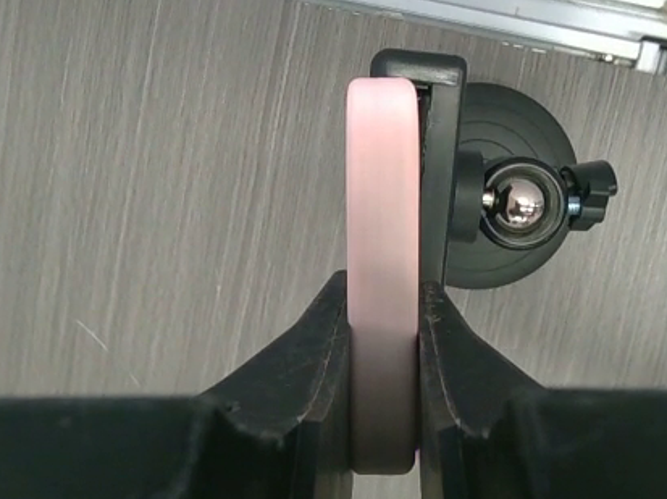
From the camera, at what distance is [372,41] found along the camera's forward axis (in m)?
0.368

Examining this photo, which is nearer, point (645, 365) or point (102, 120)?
point (645, 365)

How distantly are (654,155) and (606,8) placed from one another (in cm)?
9.9

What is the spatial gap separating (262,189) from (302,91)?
0.065 metres

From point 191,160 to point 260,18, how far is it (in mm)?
98

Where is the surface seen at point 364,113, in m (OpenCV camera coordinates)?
(0.006, -0.024, 0.113)

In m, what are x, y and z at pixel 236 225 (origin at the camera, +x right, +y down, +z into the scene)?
(-0.060, -0.016, 0.404)

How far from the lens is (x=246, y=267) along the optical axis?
0.405m

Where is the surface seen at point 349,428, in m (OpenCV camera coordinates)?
(0.003, 0.030, 0.107)

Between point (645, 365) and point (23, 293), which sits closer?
point (645, 365)

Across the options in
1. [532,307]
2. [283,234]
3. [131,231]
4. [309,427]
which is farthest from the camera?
[131,231]

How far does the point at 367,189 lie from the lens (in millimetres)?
113

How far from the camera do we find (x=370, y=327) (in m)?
0.114

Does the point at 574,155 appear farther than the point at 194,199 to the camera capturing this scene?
No

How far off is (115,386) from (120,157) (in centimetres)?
15.2

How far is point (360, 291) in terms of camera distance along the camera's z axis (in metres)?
0.114

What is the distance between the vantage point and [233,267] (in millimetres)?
408

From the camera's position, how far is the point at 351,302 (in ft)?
0.374

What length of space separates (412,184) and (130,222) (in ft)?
1.123

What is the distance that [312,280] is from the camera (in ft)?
1.295

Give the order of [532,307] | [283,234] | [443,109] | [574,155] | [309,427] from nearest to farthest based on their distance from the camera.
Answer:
[309,427] → [443,109] → [574,155] → [532,307] → [283,234]

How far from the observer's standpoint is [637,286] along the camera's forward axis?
1.130ft

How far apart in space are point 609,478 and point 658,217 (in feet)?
1.150
